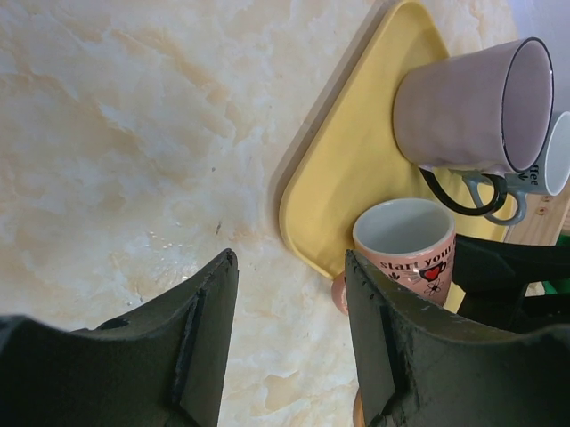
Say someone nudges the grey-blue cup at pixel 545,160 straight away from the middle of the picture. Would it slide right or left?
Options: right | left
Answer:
right
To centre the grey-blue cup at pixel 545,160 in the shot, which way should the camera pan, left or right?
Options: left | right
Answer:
right
